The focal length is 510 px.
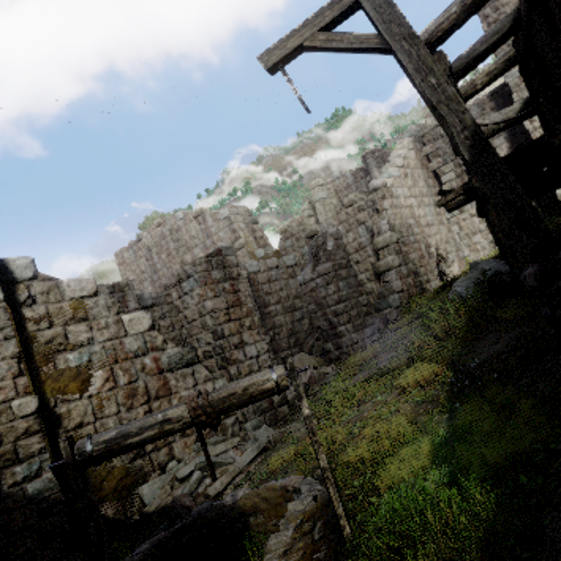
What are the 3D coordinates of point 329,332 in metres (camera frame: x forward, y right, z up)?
(15.91, 1.59, -1.62)

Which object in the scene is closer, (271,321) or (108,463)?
(108,463)

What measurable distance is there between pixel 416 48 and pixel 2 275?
8304 mm

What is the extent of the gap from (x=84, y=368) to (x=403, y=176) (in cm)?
1610

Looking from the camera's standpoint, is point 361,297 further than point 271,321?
No

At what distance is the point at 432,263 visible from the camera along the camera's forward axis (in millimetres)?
21057

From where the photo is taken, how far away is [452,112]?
4.79 metres

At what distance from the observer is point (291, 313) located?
70.8 ft

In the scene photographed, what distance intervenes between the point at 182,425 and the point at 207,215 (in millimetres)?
23951

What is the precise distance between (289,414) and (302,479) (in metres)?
7.12

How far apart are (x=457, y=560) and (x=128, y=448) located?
3017 millimetres

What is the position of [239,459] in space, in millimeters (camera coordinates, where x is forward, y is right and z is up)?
(10030, -739, -3410)

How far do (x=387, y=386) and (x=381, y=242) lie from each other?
10731 millimetres

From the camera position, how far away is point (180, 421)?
489cm

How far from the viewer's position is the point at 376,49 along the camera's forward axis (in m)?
5.17

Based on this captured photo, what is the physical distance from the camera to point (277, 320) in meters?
20.9

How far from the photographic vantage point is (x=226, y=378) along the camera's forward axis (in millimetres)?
12202

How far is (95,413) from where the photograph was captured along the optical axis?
33.2 ft

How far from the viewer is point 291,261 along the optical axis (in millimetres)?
22575

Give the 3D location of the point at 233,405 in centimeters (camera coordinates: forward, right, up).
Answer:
(494, -43, -117)

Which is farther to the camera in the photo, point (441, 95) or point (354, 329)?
point (354, 329)

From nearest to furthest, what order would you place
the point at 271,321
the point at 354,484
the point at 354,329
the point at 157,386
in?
the point at 354,484, the point at 157,386, the point at 354,329, the point at 271,321

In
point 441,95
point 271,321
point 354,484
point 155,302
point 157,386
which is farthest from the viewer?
point 271,321
